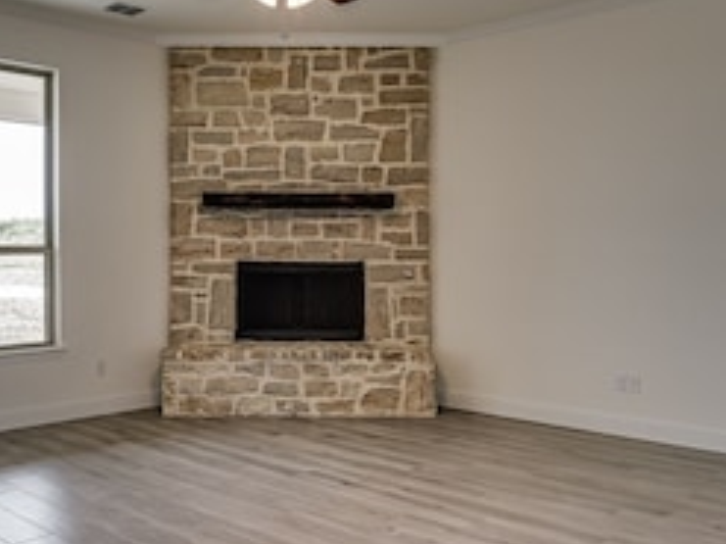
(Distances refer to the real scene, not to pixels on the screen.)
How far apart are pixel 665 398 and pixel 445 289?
1.86m

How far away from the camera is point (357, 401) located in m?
6.27

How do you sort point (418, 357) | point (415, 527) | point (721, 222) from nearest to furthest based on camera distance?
point (415, 527) < point (721, 222) < point (418, 357)

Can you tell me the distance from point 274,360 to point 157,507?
7.47ft

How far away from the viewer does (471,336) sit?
6541 millimetres

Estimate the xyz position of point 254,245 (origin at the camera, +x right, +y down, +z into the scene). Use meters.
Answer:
(-0.88, -0.22, 6.61)

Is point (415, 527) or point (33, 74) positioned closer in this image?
point (415, 527)

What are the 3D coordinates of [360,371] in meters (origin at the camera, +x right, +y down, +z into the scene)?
(-0.04, 0.74, 6.27)

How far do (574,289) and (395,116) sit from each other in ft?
6.39

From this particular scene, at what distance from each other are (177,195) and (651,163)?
3.53 m

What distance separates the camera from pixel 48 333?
603cm

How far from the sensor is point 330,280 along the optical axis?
6.69m

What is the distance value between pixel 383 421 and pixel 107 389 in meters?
2.11

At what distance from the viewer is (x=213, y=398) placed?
6233mm

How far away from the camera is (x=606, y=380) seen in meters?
5.85

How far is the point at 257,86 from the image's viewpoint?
6.56 m

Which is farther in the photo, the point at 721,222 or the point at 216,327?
the point at 216,327

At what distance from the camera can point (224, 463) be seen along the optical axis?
4.90m

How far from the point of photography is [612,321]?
19.1ft

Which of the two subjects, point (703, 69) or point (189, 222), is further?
point (189, 222)

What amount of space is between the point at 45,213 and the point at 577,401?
4.07 m

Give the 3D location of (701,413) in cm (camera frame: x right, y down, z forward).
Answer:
(212, 88, 543)

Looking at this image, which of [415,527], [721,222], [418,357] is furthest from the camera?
[418,357]
